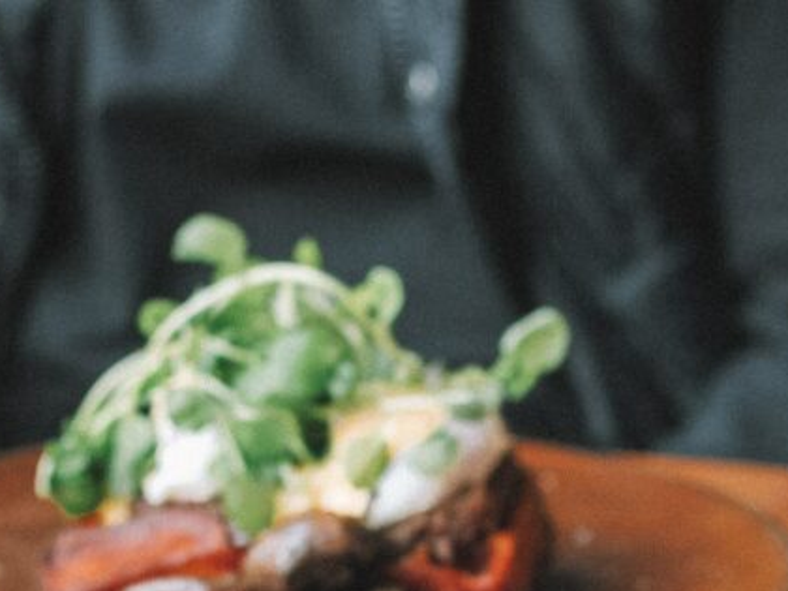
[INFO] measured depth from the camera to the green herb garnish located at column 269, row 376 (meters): 1.119
